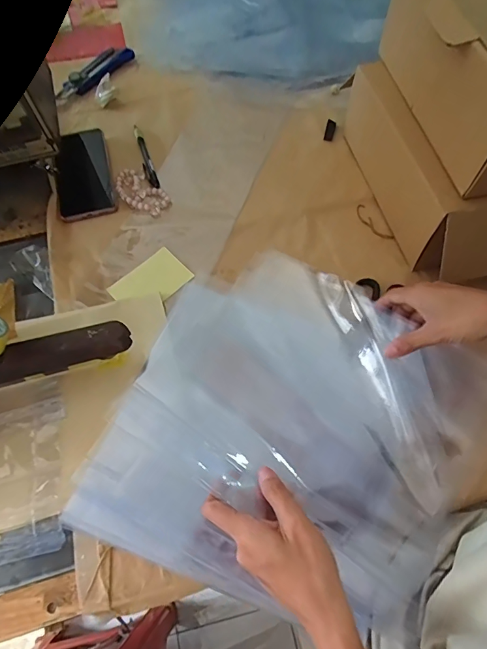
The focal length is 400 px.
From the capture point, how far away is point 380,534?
0.345 meters

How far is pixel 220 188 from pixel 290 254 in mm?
138

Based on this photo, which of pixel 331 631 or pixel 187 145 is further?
pixel 187 145

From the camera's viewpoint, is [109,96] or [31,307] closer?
[31,307]

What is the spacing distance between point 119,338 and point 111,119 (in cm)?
41.4

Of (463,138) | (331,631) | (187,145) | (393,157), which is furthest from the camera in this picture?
(187,145)

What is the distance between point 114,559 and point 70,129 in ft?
1.996

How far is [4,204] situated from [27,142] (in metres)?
0.121

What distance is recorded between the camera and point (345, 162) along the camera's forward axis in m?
0.568

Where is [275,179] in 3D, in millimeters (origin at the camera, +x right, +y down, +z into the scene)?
(46, -206, 562)

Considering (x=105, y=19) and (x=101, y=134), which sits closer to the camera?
(x=101, y=134)

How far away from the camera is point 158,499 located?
1.196 feet

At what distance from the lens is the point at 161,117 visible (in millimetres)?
611

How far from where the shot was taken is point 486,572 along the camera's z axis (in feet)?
0.853

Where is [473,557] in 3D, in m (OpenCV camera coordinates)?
(0.156, 0.158, 0.269)

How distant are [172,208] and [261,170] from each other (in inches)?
5.56

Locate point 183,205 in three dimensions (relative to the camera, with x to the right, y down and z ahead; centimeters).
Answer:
(-8.2, -16.2, 54.2)

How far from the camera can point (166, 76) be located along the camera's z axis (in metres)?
0.654

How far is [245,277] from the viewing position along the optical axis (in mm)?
480

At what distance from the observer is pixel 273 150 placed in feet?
1.923

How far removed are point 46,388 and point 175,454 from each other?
164 millimetres

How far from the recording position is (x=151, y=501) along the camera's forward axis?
14.32 inches

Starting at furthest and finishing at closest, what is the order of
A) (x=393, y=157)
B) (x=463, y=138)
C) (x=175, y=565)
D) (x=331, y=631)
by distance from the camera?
1. (x=393, y=157)
2. (x=463, y=138)
3. (x=175, y=565)
4. (x=331, y=631)
